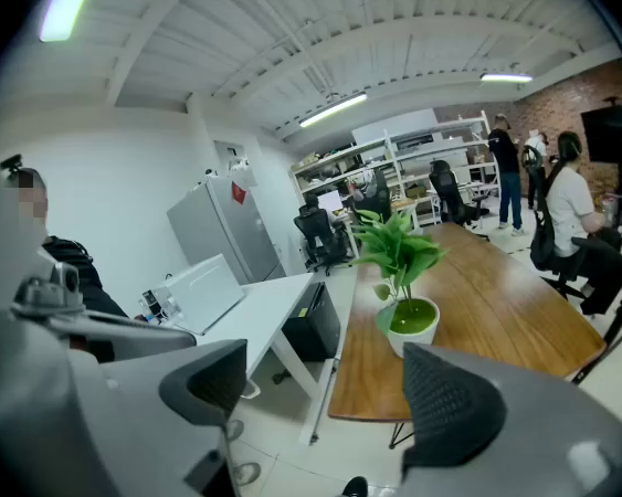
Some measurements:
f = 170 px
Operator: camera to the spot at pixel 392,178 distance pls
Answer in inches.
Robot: 102.7 inches, roughly.
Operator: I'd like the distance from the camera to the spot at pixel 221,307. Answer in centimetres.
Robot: Close to 66.6 centimetres.
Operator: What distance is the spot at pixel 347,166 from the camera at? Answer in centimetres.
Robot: Estimated at 307.1 centimetres.
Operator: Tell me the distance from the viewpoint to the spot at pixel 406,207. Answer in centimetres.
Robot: It's 182.9 centimetres away.
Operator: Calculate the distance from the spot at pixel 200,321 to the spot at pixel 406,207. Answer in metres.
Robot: I get 2.186 metres.
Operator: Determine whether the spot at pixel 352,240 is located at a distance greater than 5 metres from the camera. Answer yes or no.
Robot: no
